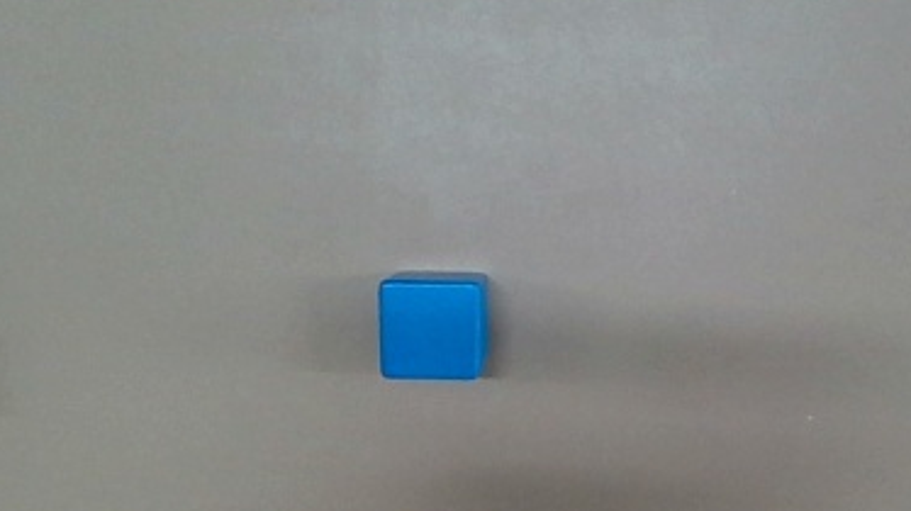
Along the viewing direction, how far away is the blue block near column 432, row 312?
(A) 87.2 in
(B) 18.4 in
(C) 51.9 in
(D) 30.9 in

B

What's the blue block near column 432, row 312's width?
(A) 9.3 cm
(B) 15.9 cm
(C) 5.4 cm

C

